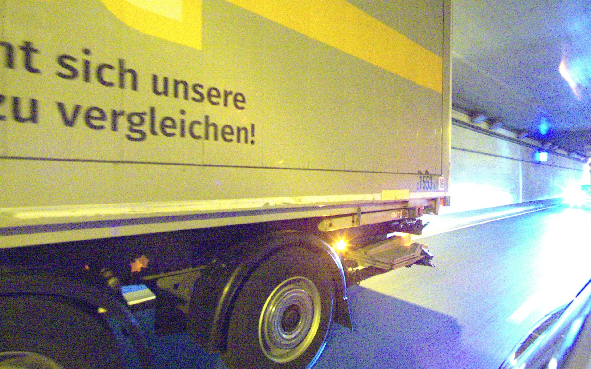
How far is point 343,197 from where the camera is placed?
238cm

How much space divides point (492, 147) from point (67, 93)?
732 inches

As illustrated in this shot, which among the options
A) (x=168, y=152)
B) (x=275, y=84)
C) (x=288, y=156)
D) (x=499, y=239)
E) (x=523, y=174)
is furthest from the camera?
(x=523, y=174)

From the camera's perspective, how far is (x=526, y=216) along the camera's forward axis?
13.3 meters

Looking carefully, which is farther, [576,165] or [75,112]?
[576,165]

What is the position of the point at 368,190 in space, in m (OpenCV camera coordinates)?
(0.64, 0.08, 2.55)

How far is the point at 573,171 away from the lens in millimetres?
30766

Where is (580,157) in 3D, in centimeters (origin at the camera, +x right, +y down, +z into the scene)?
(3115, -245, 3294)

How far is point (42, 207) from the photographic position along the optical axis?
1316 millimetres

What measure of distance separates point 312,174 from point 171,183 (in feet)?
3.58

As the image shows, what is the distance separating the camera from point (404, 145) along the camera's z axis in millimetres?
3097

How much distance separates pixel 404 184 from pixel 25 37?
9.73 feet

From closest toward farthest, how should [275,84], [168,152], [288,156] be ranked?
[168,152] → [275,84] → [288,156]

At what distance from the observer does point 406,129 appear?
3117 millimetres

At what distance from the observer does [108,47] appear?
4.48ft

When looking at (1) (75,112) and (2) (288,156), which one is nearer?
(1) (75,112)

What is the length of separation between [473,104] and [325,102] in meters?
13.1

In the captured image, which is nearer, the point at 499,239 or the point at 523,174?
the point at 499,239

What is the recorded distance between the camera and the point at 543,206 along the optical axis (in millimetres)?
18451

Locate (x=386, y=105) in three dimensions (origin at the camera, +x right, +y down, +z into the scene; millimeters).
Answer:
(893, -679, 2872)

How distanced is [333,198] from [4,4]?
2077 mm

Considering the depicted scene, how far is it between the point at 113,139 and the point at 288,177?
1008 millimetres

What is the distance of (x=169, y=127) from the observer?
5.02 ft
